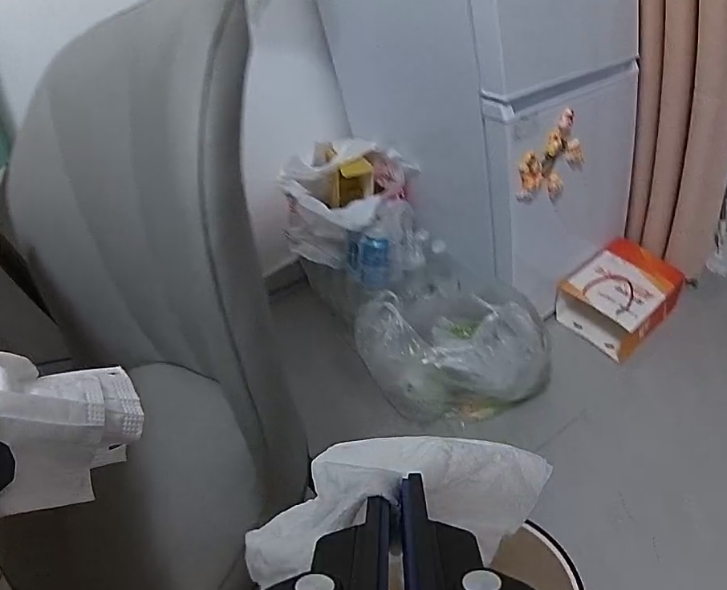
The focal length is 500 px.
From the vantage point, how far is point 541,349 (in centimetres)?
80.4

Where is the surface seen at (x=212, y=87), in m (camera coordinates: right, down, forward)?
(-0.107, -0.150, 0.319)

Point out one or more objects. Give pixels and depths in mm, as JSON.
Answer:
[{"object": "white fridge", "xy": [557, 13], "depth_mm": 680}, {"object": "crumpled white tissue", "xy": [452, 469], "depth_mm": 131}, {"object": "pink curtain", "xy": [684, 52], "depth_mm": 750}]

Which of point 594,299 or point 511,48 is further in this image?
point 594,299

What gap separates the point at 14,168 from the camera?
526 millimetres

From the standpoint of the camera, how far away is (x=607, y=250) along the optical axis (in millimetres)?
1110

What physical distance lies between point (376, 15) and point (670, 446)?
1022 millimetres

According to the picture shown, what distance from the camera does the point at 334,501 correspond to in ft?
0.426

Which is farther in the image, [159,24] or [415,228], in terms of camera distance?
[415,228]

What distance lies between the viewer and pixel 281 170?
1.210 meters

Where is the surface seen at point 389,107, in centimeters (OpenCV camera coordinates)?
(5.1, -40.2, 99.5)

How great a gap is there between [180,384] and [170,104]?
0.398 meters

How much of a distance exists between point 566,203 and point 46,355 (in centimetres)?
124.2

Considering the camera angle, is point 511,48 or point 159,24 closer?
point 159,24

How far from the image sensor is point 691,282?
1110mm

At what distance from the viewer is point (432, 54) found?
0.789 m

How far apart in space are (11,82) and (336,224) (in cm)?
76.7

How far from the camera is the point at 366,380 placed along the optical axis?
1.114 meters
